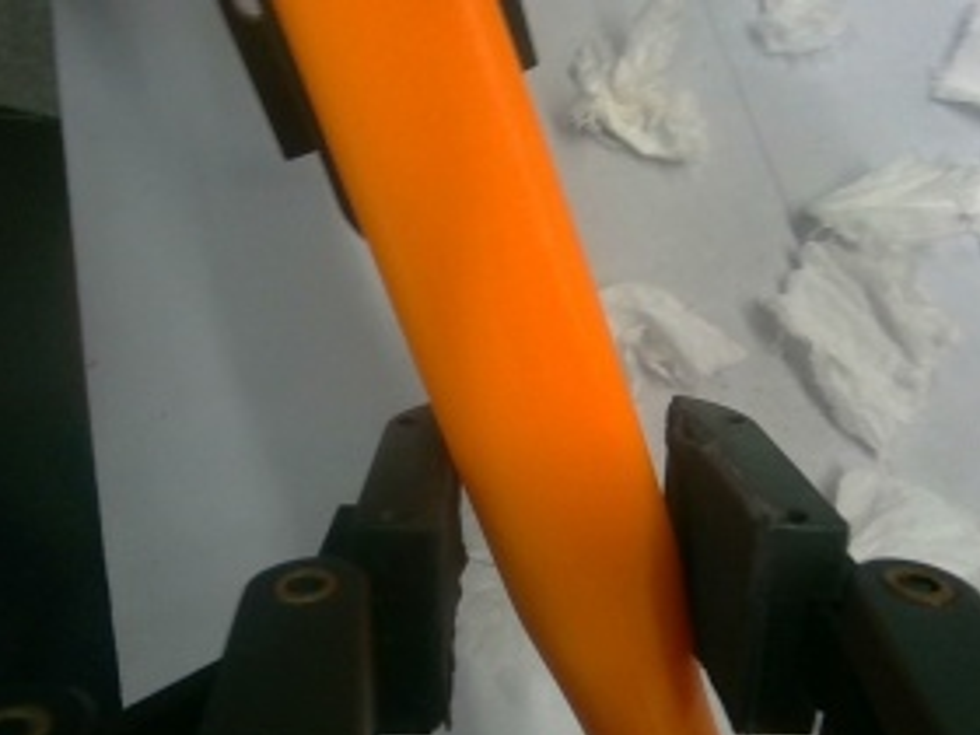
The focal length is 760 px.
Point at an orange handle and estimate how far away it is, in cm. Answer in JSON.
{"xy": [407, 61], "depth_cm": 7.5}
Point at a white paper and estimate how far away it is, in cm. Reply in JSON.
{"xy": [635, 113], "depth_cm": 22.6}
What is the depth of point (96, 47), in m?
0.230
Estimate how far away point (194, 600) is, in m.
0.186
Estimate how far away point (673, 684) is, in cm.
8.8
